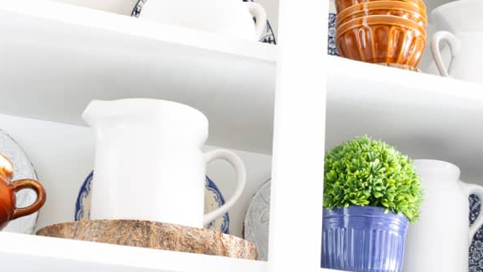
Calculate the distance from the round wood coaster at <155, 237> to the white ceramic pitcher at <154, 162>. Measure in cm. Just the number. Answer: 10.7
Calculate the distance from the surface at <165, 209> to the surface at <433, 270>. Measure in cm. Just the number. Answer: 38.0
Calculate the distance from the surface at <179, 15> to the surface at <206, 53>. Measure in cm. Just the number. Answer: 8.1
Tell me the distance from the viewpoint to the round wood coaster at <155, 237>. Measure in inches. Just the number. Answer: 62.9
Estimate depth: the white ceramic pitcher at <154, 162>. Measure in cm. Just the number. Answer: 164.4
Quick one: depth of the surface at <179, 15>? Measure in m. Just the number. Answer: 1.683
